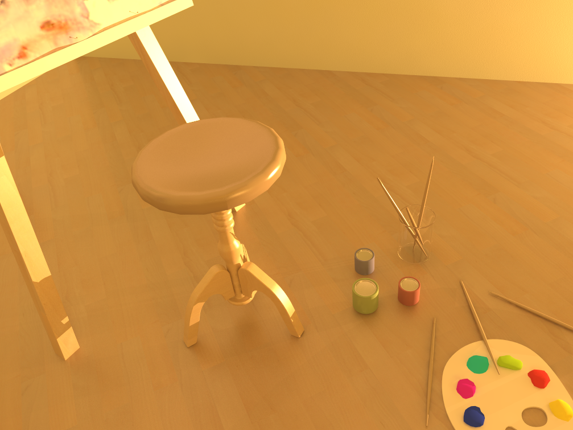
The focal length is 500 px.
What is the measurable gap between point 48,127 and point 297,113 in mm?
1259

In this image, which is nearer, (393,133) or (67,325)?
(67,325)

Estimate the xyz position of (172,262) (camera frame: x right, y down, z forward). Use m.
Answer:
(-0.38, 0.16, 1.67)

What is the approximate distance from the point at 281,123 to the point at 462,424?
1.53 metres

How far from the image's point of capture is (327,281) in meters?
1.54

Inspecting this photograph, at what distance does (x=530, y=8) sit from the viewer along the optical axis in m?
2.20

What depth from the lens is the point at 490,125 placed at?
213cm

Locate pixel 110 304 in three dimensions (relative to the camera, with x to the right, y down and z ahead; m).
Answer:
(-0.54, 0.28, 1.55)

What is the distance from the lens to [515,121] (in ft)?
7.00

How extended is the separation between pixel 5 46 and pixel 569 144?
1.92m

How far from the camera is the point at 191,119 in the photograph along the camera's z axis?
1.61 meters

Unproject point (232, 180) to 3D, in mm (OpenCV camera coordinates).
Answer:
(-112, -70, 1041)

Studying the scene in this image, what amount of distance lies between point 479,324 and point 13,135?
2.31 meters

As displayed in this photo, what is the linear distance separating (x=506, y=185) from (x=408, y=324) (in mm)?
740

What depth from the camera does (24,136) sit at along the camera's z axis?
249cm

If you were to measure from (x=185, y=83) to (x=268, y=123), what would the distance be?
28.3 inches

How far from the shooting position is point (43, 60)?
1.16 m

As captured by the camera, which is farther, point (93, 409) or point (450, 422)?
point (93, 409)

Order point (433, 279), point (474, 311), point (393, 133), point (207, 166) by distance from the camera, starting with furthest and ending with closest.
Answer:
point (393, 133)
point (433, 279)
point (474, 311)
point (207, 166)

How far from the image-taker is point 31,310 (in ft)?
5.13

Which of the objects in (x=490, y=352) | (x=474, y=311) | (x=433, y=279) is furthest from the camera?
(x=433, y=279)

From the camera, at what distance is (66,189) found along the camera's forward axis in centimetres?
208

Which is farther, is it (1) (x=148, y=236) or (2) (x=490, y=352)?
(1) (x=148, y=236)
